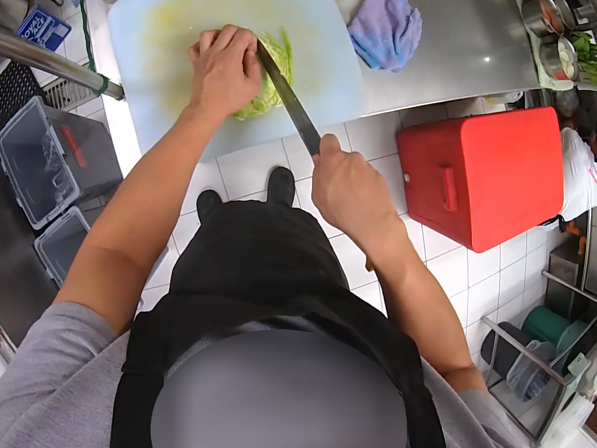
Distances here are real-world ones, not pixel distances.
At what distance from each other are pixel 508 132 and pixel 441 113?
1.720ft

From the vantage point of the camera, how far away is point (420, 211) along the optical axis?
1.34m

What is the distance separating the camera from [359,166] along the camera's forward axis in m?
0.33

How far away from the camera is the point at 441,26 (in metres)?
0.52

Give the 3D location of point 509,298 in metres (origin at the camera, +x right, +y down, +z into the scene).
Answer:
(1.568, 0.546, 1.817)

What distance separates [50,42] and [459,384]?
188.4 cm

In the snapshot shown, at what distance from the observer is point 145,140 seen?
0.44 metres

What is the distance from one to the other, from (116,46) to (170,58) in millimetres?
107

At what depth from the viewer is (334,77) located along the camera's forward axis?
468 mm

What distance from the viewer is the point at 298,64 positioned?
17.51 inches

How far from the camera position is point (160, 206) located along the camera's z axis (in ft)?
1.01

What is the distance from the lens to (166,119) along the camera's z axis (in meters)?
0.44

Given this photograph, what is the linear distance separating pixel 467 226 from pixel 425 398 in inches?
38.29

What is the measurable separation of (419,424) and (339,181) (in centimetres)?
23.7

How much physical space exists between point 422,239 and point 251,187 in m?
0.95

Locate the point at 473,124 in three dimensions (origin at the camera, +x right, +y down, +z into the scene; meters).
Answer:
(0.608, -0.331, 0.892)

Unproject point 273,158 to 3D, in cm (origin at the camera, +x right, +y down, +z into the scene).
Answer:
(-10.5, -27.8, 128.8)

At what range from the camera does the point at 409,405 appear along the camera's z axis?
181 millimetres
